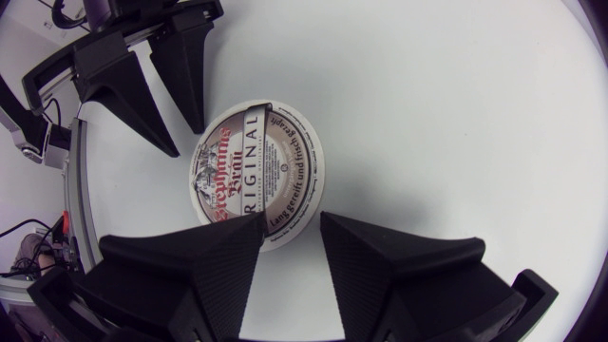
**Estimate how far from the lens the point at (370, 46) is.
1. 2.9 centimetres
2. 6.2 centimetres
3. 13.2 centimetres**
3

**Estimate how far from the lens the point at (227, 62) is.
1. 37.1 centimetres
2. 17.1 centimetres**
2

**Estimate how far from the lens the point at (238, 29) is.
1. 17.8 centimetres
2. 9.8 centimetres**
1

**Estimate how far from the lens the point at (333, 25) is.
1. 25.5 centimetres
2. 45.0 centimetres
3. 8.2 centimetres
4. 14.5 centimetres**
4

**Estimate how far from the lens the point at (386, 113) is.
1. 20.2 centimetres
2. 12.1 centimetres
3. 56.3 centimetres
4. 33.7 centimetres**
2

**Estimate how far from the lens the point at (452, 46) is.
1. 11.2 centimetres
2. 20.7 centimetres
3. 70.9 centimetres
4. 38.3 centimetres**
1

